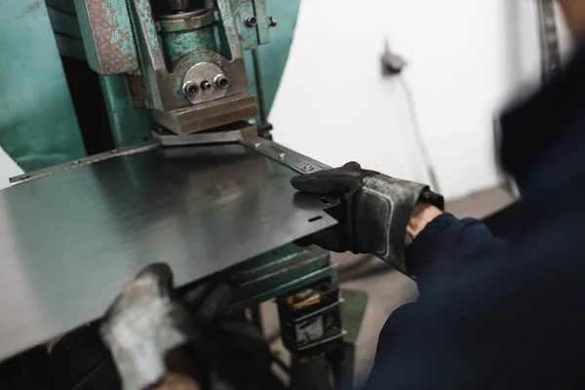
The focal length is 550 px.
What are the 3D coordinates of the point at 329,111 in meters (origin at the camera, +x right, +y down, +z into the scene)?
(0.14, -0.31, 2.05)

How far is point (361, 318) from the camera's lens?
2.21 m

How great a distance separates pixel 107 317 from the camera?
0.66 meters

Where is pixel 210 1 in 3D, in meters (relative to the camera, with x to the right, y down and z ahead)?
(-0.17, -0.40, 1.14)

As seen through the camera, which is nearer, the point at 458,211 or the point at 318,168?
the point at 318,168

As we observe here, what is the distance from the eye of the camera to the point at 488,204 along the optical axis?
8.25 ft

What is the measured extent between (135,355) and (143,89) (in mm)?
694

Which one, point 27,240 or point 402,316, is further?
point 27,240

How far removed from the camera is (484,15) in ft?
7.50

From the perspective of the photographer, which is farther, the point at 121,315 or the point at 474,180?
the point at 474,180

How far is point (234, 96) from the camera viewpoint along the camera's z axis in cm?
117

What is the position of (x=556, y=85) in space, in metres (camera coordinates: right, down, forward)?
(0.27, -0.11, 0.56)

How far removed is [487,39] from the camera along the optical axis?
234 cm

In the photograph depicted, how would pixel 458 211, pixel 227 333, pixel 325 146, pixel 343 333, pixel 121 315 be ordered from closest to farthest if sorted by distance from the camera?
pixel 121 315 < pixel 227 333 < pixel 343 333 < pixel 325 146 < pixel 458 211

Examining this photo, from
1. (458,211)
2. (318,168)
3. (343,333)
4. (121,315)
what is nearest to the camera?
(121,315)

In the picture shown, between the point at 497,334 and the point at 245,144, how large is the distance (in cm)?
77

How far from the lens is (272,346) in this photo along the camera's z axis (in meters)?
2.09

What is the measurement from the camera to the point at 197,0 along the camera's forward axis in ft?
3.85

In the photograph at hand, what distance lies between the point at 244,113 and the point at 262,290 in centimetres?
39

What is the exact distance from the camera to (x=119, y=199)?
1.02 m

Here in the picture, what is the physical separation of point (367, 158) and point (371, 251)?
1.33 meters

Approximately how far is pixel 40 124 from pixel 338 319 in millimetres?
856

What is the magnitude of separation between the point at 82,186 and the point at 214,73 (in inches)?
14.0
